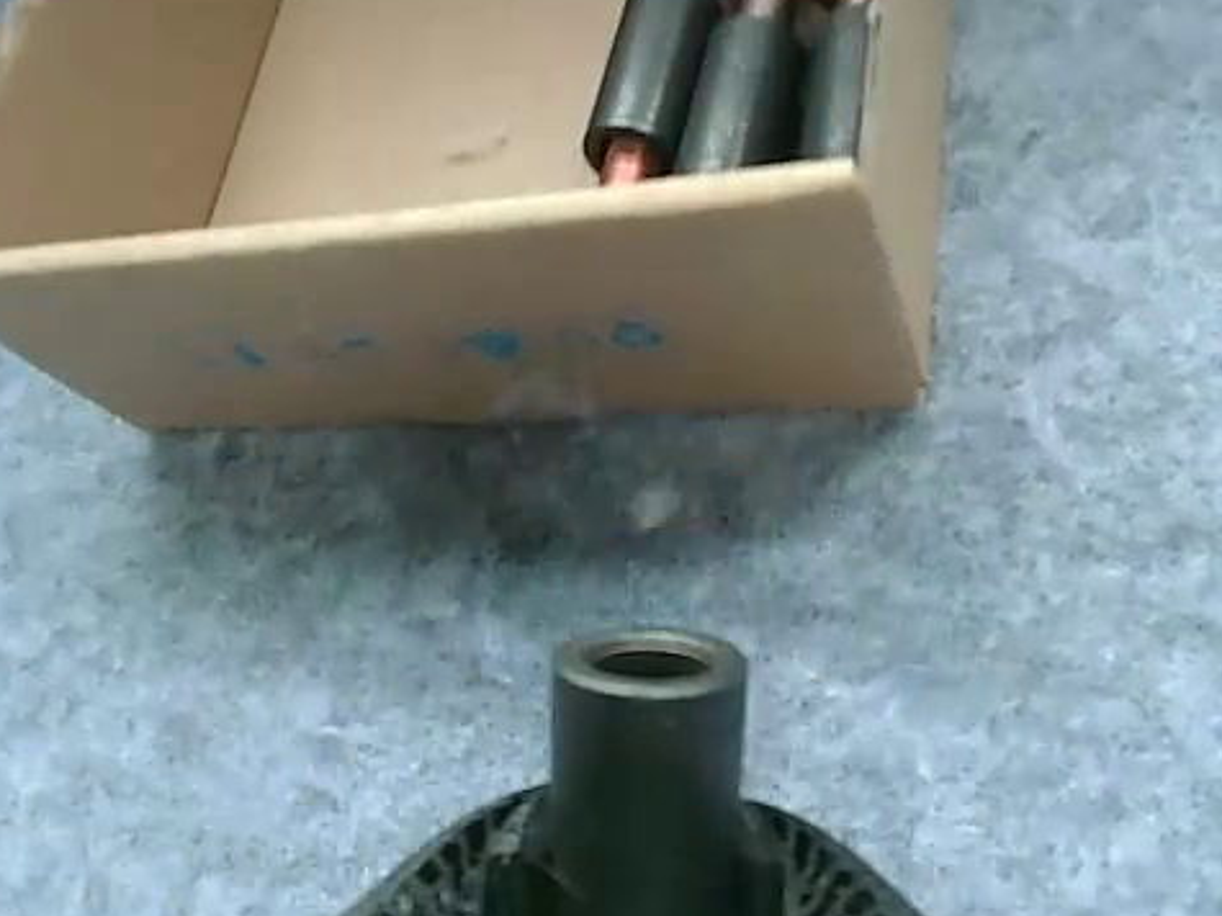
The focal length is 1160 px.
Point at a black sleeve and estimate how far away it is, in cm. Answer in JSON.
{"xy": [644, 806], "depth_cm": 10.3}
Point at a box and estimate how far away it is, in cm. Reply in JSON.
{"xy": [456, 307], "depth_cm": 16.3}
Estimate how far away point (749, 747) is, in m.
0.167
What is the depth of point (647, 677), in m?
0.113
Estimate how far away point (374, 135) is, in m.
0.235
